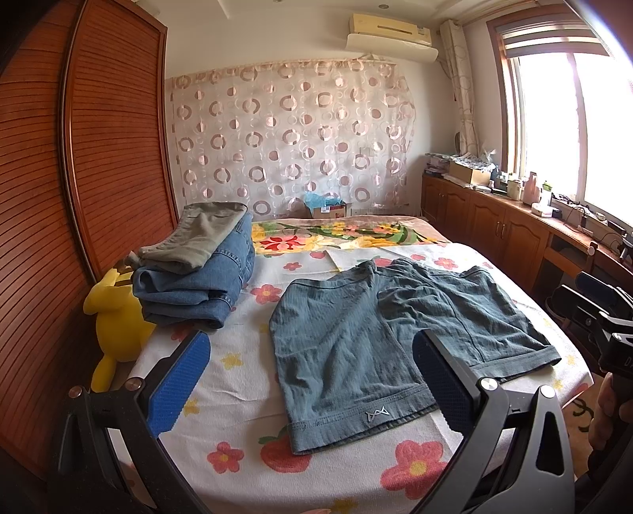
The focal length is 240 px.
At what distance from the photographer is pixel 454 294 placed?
367 mm

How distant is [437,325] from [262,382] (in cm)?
25.5

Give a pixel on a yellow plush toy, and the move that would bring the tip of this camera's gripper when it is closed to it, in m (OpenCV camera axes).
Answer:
(115, 320), offset (-0.502, 0.101, 0.347)

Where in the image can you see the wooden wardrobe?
(79,178)

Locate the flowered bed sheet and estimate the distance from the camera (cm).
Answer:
(245, 427), 22.0 cm

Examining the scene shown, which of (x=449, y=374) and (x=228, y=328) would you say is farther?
(x=228, y=328)

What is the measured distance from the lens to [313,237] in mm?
1406

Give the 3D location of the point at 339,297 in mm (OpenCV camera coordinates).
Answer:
(50, 50, 414)

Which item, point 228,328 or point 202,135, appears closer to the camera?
point 228,328

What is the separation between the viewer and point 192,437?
0.656 feet

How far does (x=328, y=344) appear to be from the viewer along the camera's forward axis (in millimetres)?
317

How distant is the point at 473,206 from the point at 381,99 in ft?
4.200

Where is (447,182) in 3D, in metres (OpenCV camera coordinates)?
(1.216, -0.757, 1.827)

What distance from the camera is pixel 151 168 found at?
3.410 feet

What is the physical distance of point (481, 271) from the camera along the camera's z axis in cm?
40.5

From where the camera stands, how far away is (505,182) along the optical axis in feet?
4.720

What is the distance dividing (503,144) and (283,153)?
2.016 metres

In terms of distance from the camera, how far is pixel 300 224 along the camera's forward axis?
5.212 feet

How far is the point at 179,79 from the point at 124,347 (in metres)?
2.501

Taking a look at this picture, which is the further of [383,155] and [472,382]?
[383,155]
